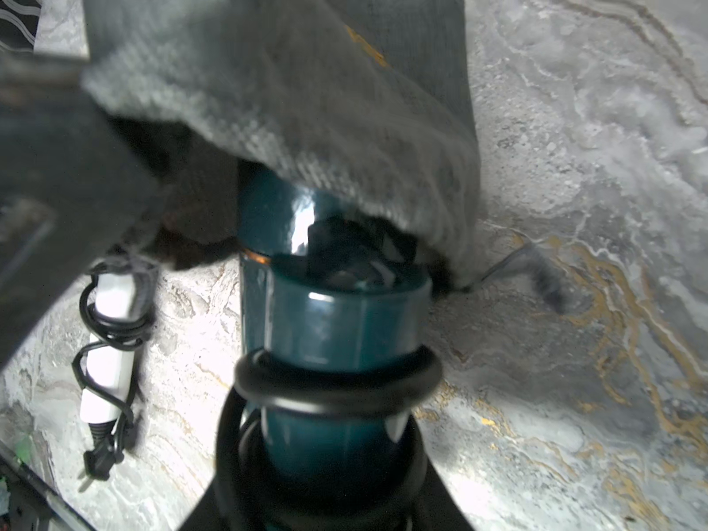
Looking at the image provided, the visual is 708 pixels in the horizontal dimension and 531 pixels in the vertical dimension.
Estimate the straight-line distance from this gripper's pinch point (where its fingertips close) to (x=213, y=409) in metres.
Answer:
0.172

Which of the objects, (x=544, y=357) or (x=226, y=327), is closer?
(x=544, y=357)

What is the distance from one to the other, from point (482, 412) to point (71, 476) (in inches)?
15.74

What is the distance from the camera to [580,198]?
149mm

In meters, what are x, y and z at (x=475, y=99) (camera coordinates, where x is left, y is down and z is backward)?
(-0.068, -0.089, -0.173)

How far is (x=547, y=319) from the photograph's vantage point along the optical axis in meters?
0.149

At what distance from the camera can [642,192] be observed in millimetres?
141

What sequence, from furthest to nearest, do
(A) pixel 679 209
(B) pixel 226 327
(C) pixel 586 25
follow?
(B) pixel 226 327
(C) pixel 586 25
(A) pixel 679 209

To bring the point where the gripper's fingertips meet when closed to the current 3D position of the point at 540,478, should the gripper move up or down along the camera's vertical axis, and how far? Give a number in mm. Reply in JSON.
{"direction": "down", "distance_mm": 41}

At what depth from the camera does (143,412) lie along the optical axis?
254 mm

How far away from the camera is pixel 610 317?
0.140 metres

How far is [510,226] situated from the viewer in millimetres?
159

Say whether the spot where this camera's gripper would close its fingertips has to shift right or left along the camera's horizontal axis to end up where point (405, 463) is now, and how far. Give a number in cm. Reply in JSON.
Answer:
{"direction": "right", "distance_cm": 1.8}

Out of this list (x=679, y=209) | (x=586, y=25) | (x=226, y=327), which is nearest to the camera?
(x=679, y=209)

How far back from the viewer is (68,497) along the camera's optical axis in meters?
0.285

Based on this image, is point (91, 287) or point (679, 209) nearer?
point (679, 209)

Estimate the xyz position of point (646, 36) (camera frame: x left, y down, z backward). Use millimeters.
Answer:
(-136, -100, -146)

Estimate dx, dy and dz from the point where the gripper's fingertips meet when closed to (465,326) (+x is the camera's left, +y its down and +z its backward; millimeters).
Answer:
(-64, -19, -66)

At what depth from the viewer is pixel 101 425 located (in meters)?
0.238

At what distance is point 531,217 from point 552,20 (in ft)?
0.327

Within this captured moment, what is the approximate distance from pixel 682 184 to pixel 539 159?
0.175 feet

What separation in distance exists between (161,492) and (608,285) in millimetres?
331

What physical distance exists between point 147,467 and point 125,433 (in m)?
0.033

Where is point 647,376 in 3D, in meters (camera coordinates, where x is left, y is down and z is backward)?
(-0.121, 0.043, -0.133)

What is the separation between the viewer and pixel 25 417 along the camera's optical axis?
13.32 inches

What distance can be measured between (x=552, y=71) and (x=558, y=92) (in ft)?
0.039
